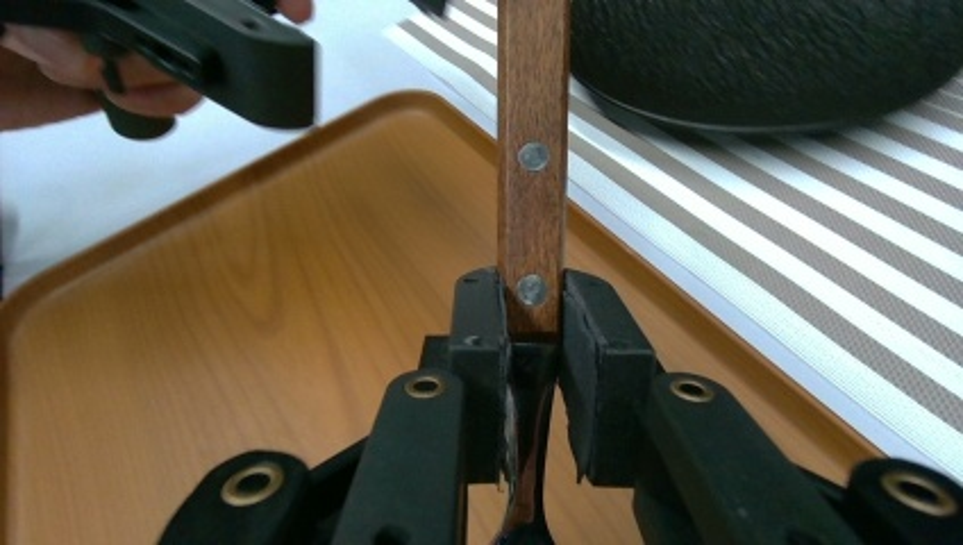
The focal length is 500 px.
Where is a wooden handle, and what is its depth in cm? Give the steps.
Location: (532, 194)
Edges: (500, 168), (566, 168)
Size in the image = 566 - 500 = 66 px
Physical size ≈ 1.1 cm
Distance = focal length · physical size / size in the image = 500 · 1.1 / 66 = 8.3 cm
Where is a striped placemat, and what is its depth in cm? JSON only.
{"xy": [800, 228], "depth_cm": 21.5}
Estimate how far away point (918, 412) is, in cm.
16.4
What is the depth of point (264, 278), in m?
0.25
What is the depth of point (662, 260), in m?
0.22
